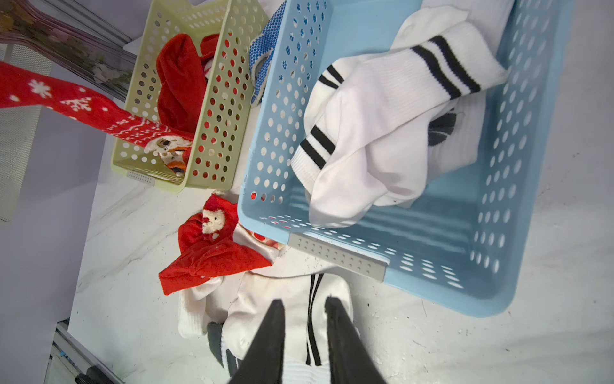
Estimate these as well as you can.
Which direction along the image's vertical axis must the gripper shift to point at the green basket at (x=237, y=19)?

up

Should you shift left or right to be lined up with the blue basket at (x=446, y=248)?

right

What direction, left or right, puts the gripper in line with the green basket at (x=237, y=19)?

left

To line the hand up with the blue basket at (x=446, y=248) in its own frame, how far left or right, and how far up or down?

right by 13.3 cm, down by 5.0 cm

